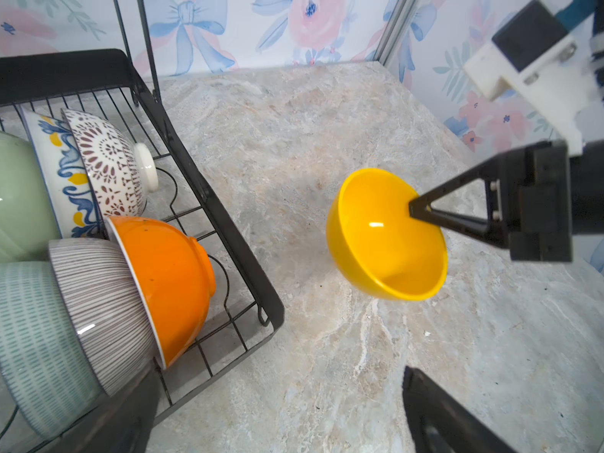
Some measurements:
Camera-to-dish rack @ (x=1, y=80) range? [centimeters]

Approximately 30.0 cm.

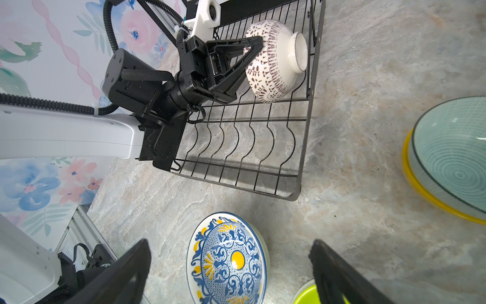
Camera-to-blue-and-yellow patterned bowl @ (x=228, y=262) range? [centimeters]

Approximately 26.5 cm.

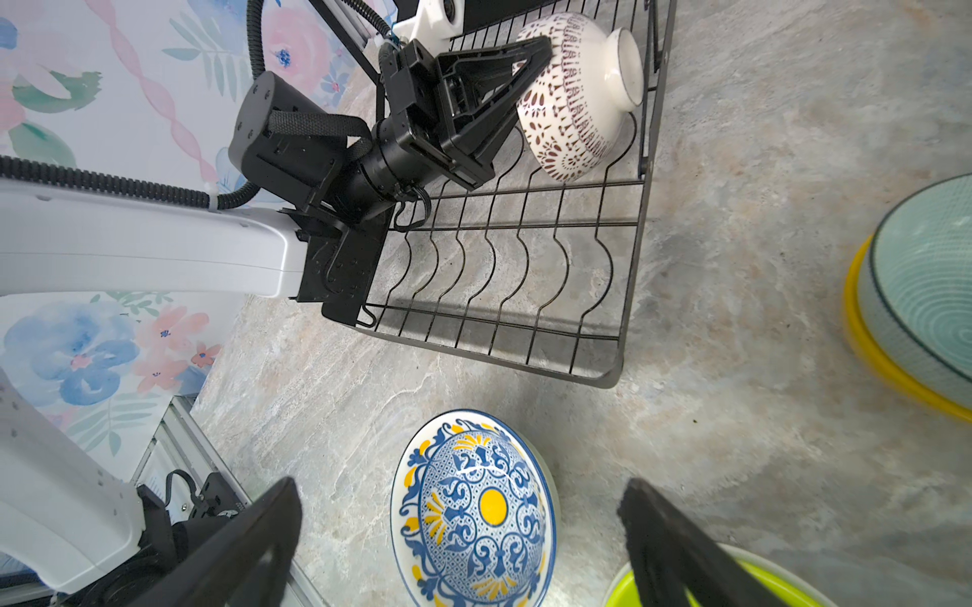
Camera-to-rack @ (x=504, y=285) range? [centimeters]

Approximately 34.1 cm.

